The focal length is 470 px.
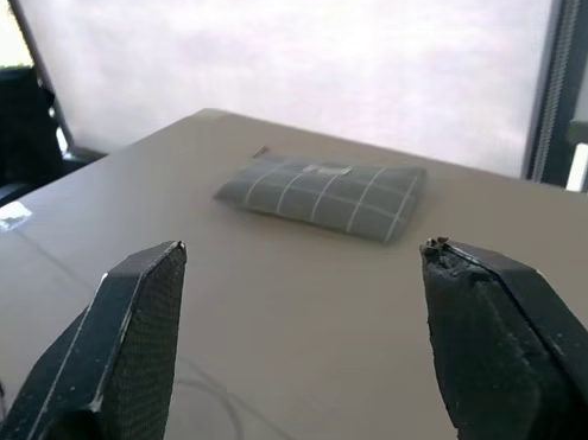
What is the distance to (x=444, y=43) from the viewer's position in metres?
0.708

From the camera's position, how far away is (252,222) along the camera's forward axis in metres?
0.515

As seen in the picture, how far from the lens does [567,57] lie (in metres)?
0.602

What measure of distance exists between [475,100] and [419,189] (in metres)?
0.305

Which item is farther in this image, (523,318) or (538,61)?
(538,61)

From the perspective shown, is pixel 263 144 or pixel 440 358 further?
pixel 263 144

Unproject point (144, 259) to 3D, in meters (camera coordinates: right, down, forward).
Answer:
(-0.028, 0.007, 0.086)

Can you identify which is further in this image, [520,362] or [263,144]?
[263,144]

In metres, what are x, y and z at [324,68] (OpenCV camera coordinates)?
(0.056, -0.277, 0.861)

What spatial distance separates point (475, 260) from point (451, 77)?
708 mm

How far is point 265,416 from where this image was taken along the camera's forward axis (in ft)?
1.039

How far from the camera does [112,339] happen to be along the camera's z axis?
0.063 m

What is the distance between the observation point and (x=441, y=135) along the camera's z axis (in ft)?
2.545

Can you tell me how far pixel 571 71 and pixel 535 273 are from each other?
0.640m

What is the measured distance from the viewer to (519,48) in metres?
0.651

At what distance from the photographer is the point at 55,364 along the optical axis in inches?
2.38

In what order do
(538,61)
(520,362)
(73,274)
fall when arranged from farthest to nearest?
(538,61)
(73,274)
(520,362)

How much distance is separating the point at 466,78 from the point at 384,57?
138 millimetres

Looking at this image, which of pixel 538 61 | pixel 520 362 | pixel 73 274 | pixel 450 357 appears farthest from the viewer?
pixel 538 61

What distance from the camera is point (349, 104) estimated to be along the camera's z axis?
2.828ft

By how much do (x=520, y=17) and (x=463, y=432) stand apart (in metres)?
0.684

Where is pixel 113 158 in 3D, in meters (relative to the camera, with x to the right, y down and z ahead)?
(-0.286, -0.098, 0.727)

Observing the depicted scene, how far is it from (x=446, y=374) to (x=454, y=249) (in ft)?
0.077
